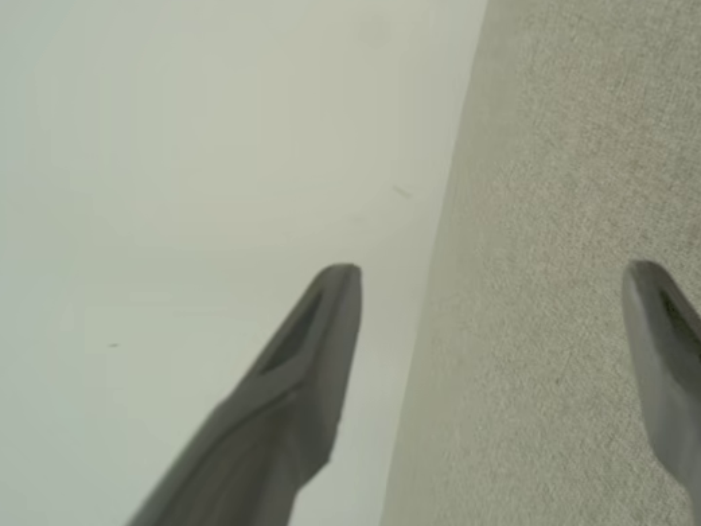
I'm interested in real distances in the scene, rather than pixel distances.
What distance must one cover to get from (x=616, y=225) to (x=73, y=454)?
0.673 meters

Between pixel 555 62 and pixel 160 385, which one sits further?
pixel 160 385

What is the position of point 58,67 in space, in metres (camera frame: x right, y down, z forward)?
(-0.211, -0.146, 0.541)

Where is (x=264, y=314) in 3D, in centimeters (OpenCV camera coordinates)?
(-7.5, 4.7, 65.6)

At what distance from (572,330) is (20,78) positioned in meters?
0.484

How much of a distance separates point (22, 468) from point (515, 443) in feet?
2.067

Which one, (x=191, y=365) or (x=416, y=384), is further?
(x=191, y=365)

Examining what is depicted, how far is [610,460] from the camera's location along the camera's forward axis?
18.8 cm

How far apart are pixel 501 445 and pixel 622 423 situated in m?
0.092

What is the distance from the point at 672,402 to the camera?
0.077m

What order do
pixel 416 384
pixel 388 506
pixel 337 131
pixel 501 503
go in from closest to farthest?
1. pixel 501 503
2. pixel 416 384
3. pixel 388 506
4. pixel 337 131

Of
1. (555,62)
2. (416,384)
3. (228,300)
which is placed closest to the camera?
(555,62)

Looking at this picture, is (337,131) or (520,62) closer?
(520,62)

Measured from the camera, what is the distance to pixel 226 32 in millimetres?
527

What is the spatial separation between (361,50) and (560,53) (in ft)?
1.047

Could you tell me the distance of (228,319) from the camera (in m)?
0.661

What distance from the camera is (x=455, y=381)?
337 mm

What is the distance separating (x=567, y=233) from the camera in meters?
0.219

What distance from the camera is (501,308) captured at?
0.912ft

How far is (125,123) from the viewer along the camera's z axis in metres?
0.563

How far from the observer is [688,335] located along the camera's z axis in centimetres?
8.3

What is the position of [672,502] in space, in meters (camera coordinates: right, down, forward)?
(0.082, 0.063, 0.161)

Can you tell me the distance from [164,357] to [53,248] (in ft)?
0.454
